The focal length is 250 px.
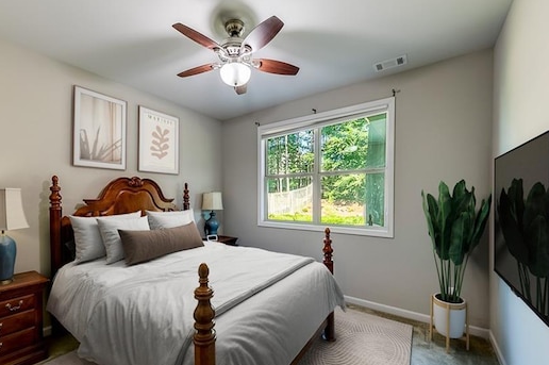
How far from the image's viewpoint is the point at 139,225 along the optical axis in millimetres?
2470

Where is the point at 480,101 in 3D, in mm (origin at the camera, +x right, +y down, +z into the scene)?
(1897, -747, 2602)

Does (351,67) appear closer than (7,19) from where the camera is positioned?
No

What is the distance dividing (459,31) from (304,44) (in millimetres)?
1233

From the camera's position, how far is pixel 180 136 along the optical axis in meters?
3.66

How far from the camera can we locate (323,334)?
2.37 metres

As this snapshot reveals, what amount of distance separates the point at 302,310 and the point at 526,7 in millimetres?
2342

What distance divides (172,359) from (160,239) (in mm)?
1393

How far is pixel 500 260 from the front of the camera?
1954mm

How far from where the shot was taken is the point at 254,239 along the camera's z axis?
397 cm

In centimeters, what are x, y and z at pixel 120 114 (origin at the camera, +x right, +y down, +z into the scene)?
(-185, -81, 290)

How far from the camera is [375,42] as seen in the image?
235cm

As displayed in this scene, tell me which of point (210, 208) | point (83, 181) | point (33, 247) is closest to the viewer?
point (33, 247)

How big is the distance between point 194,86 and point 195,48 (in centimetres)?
84

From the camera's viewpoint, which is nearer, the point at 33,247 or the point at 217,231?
the point at 33,247

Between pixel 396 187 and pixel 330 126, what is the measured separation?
3.75 ft

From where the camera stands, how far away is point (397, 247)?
2.91 m

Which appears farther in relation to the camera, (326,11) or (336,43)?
(336,43)

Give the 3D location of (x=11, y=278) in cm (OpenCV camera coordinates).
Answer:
(-208, 76, 179)

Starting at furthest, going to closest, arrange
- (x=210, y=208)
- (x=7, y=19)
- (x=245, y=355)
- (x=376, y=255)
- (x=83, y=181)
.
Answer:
(x=210, y=208) > (x=376, y=255) > (x=83, y=181) > (x=7, y=19) > (x=245, y=355)

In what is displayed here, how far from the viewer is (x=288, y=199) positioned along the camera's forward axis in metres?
3.84

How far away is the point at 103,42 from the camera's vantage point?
2124 millimetres

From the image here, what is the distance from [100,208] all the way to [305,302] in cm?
234
